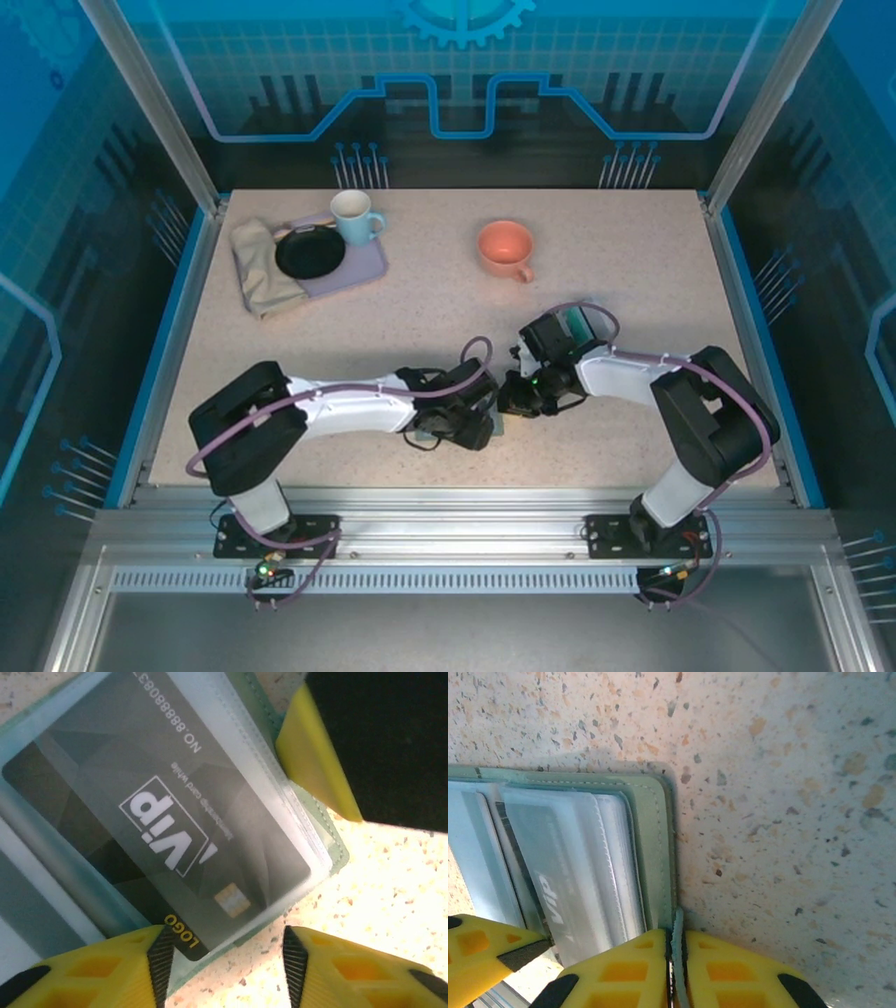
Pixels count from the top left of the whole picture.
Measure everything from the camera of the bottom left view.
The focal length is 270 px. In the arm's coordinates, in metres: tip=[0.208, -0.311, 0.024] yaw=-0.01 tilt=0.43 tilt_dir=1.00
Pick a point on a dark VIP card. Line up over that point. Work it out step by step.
Dark VIP card: at (154, 812)
Where the gripper would land: (226, 937)
Gap right in the picture ~ -0.023 m
Gap up in the picture ~ 0.044 m
Picture right, in the arm's axes = (cos(yaw), sin(yaw)) = (cos(-0.01), sin(-0.01)) = (1.000, -0.010)
Picture up, in the arm's axes = (-sin(yaw), cos(yaw)) = (0.010, 1.000)
Move = gap right * picture right + gap up * picture up = -0.023 * (1.000, -0.010) + 0.044 * (0.010, 1.000) = (-0.023, 0.044) m
Goal = tip + move = (0.208, -0.311) + (-0.023, 0.044) = (0.185, -0.267) m
Distance to move = sqrt((-0.023)**2 + 0.044**2) = 0.050 m
Lined up to begin with (within 0.02 m)? 0.050 >= 0.02, so no
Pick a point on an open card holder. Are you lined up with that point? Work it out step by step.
Open card holder: at (318, 830)
Where the gripper would land: (226, 937)
Gap right in the picture ~ 0.036 m
Gap up in the picture ~ 0.037 m
Picture right, in the arm's axes = (cos(yaw), sin(yaw)) = (cos(-0.01), sin(-0.01)) = (1.000, -0.010)
Picture up, in the arm's axes = (-sin(yaw), cos(yaw)) = (0.010, 1.000)
Move = gap right * picture right + gap up * picture up = 0.036 * (1.000, -0.010) + 0.037 * (0.010, 1.000) = (0.036, 0.037) m
Goal = tip + move = (0.208, -0.311) + (0.036, 0.037) = (0.244, -0.274) m
Distance to move = sqrt(0.036**2 + 0.037**2) = 0.052 m
Lined up (within 0.02 m)? 0.052 >= 0.02, so no
